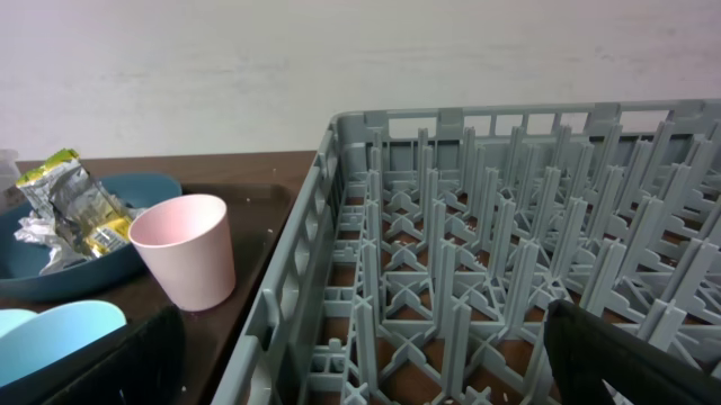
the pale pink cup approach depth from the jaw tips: 219 millimetres
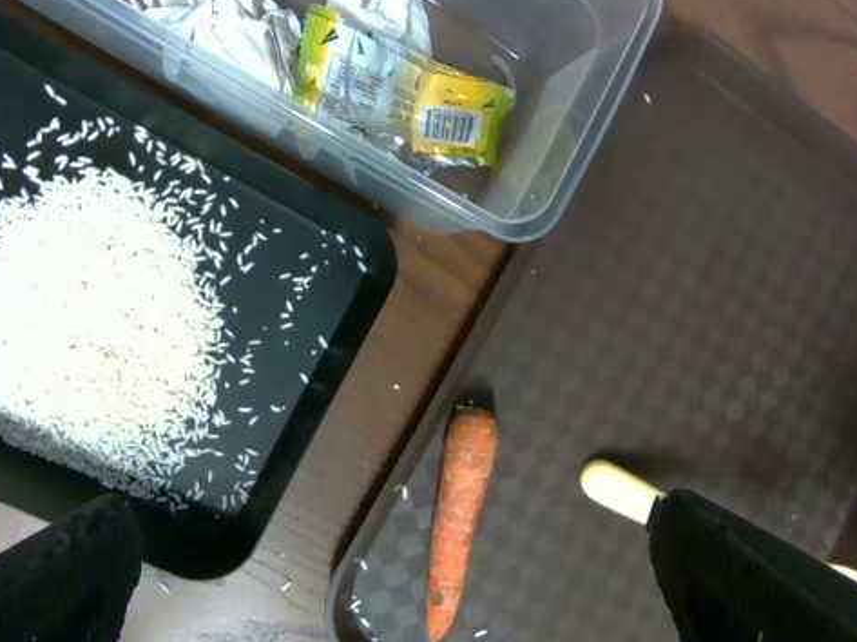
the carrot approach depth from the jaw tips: 174 millimetres
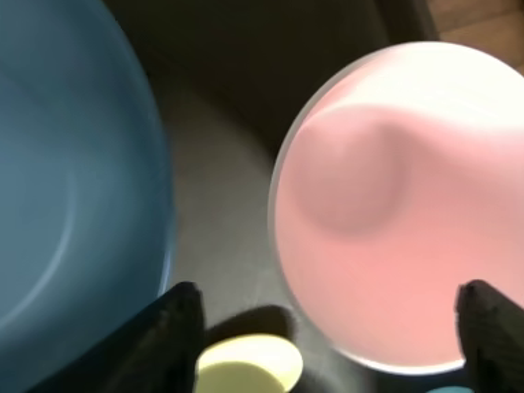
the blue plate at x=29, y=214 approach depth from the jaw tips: 63 millimetres
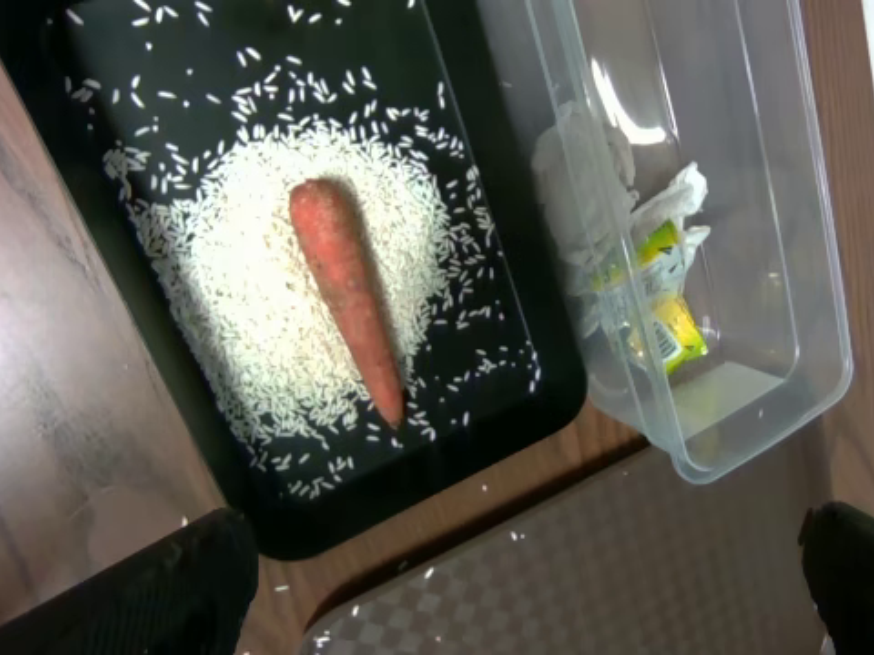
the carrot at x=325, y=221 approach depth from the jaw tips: 194 millimetres
